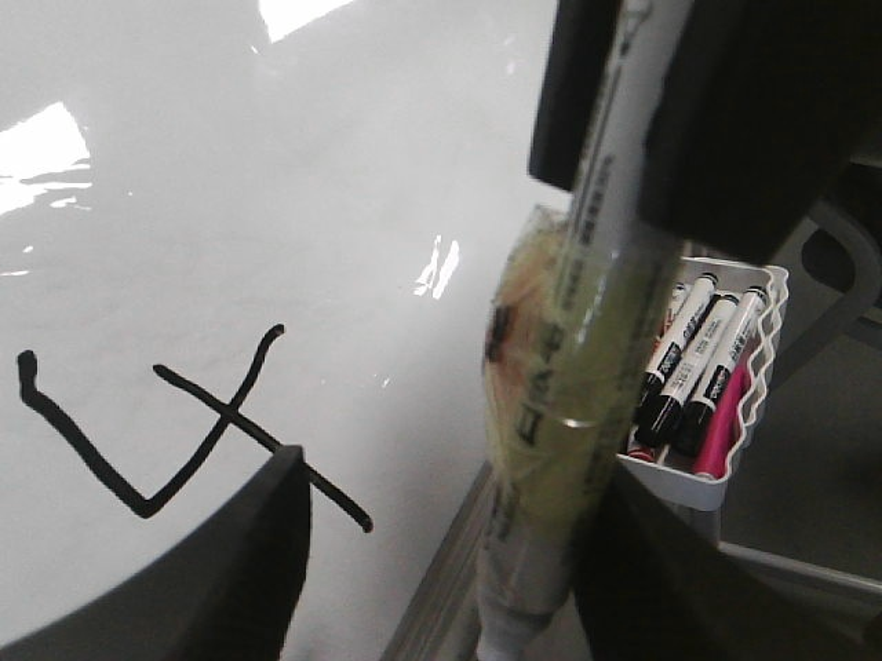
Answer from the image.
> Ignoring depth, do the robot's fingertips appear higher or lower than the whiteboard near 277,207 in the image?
lower
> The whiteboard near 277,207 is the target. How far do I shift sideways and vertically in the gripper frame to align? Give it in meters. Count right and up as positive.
(-0.047, 0.027)
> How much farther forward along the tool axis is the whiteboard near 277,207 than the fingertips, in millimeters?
104
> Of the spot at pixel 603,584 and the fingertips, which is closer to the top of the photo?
the fingertips
